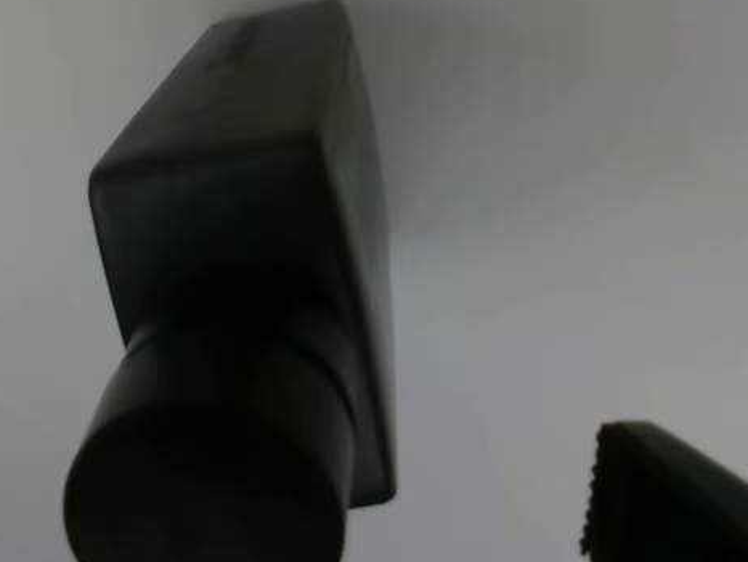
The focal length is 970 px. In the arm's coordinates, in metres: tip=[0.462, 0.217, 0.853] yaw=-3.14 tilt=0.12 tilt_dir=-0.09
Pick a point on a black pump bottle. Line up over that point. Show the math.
Black pump bottle: at (243, 288)
Where the gripper would land: (293, 451)
Offset right in the picture ≈ -0.008 m
Offset up in the picture ≈ 0.017 m
Picture right, in the arm's axes = (cos(yaw), sin(yaw)) = (cos(-3.14), sin(-3.14)) = (-1.000, -0.002)
Picture up, in the arm's axes = (-sin(yaw), cos(yaw)) = (0.002, -1.000)
Move = offset right × picture right + offset up × picture up = -0.008 × (-1.000, -0.002) + 0.017 × (0.002, -1.000) = (0.008, -0.017) m
Target = tip + move = (0.462, 0.217) + (0.008, -0.017) = (0.470, 0.200) m
Distance to move = √(0.008² + (-0.017)²) = 0.019 m
Lined up before moving (within 0.02 m)? 0.019 < 0.02, so yes
